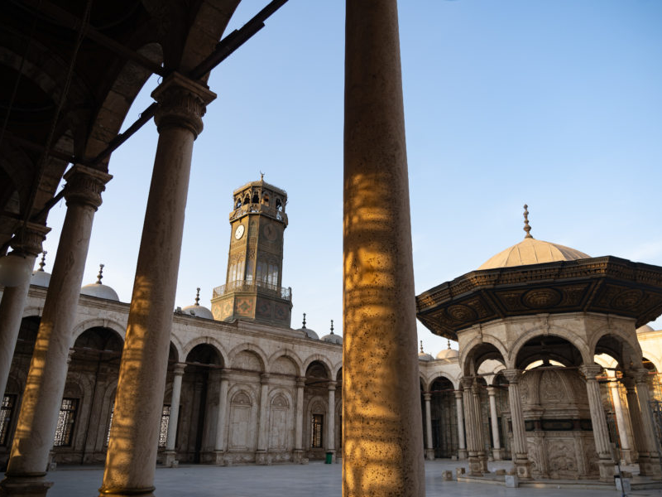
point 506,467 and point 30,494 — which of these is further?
point 506,467

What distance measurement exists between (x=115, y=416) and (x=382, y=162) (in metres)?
3.49

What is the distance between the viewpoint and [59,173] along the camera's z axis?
9.13 metres

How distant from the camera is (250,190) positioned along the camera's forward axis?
31105mm

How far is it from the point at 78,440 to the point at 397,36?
70.6 feet

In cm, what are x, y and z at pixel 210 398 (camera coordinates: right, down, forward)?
(-571, 714, 2264)

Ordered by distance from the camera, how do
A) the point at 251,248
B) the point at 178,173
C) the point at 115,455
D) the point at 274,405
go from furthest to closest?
the point at 251,248
the point at 274,405
the point at 178,173
the point at 115,455

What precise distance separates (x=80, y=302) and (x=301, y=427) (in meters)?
12.0

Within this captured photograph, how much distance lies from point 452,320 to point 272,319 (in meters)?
17.0

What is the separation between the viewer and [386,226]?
2.79 m

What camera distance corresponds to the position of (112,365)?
21.2 m

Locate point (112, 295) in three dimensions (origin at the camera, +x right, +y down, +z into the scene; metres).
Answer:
(-11.01, 2.37, 24.22)

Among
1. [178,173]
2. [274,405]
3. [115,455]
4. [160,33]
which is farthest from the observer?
[274,405]

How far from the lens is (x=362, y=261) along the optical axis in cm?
274

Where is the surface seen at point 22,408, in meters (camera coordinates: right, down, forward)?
(-4.10, 2.13, 6.41)

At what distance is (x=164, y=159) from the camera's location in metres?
5.31

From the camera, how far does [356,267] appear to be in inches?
109

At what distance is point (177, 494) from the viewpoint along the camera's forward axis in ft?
33.6

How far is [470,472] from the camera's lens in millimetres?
13025

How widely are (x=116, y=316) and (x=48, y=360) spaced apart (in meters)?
13.3

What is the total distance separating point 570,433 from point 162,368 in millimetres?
10263

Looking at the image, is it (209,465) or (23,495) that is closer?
(23,495)

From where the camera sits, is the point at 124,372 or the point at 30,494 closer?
the point at 124,372
